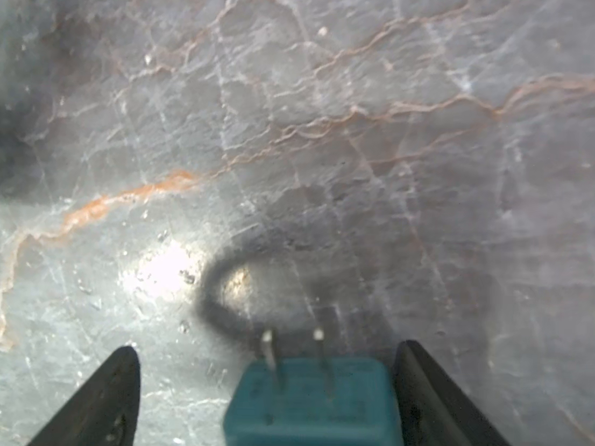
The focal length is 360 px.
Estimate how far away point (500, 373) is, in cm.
9.3
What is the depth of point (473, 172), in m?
0.089
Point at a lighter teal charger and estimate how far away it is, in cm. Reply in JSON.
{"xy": [312, 419], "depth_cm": 8.5}
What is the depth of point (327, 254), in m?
0.101
